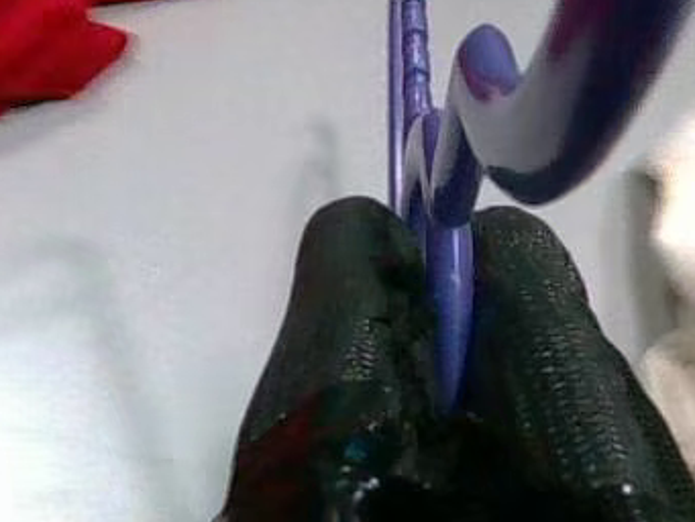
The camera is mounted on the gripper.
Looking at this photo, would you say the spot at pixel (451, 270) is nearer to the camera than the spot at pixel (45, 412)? Yes
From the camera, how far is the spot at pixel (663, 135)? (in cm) 43.2
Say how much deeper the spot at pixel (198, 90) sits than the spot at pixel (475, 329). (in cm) 30.8
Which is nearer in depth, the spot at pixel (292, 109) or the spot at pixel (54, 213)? spot at pixel (54, 213)
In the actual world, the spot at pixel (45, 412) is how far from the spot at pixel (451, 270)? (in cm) 17.6
